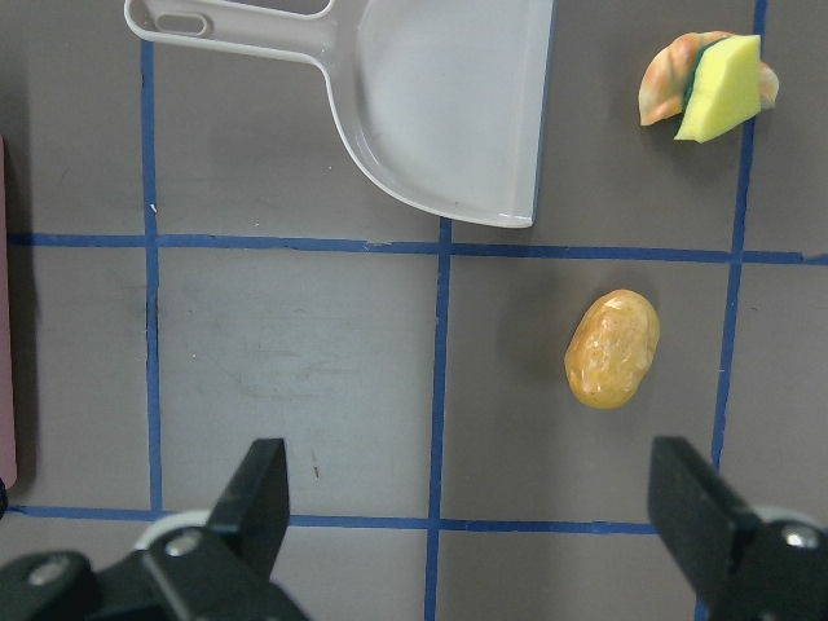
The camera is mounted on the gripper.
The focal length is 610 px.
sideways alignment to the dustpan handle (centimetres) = 16.0 left
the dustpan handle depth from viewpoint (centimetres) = 40.6
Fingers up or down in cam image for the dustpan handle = up
